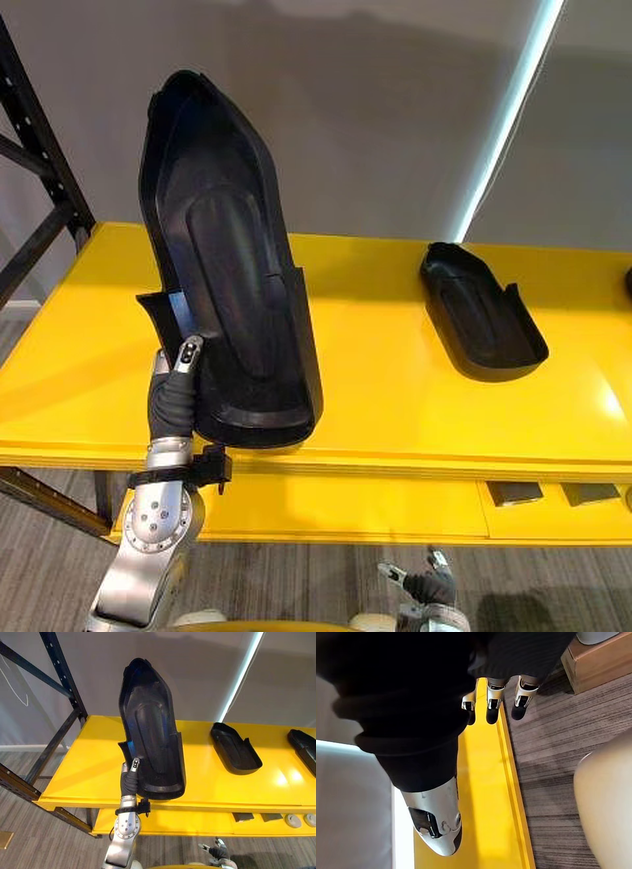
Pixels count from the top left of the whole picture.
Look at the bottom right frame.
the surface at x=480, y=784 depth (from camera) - 48 centimeters
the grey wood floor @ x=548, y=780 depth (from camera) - 57 centimeters
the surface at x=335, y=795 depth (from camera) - 70 centimeters
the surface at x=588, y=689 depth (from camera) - 54 centimeters
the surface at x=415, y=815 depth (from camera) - 7 centimeters
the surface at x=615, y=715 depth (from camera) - 49 centimeters
